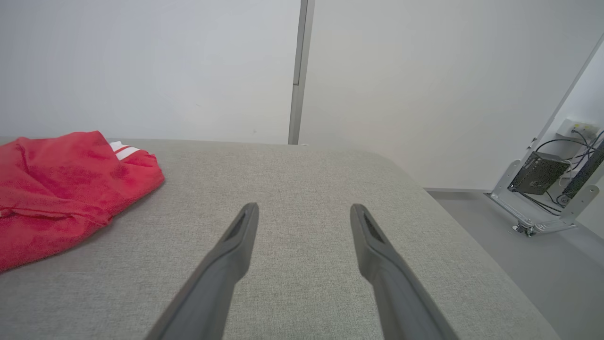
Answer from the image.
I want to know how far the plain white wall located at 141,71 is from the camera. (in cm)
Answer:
~53.3 cm
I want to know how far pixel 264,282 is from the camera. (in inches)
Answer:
~8.2 in
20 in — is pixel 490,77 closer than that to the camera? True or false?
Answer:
False
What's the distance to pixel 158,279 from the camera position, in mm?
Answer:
~195 mm
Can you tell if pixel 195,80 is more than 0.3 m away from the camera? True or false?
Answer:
True
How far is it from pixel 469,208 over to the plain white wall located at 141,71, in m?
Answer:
~1.253 m
